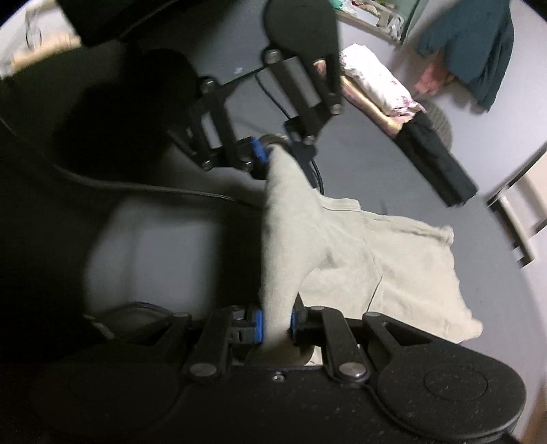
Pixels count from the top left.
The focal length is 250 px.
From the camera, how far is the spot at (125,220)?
Estimated at 20.6 centimeters.
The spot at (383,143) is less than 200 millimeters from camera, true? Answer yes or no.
no
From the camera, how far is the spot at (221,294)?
20.8 centimeters.
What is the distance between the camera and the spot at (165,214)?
Approximately 22.5 centimeters.
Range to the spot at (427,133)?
44.3 centimeters or so.
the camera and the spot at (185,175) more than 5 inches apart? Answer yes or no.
yes
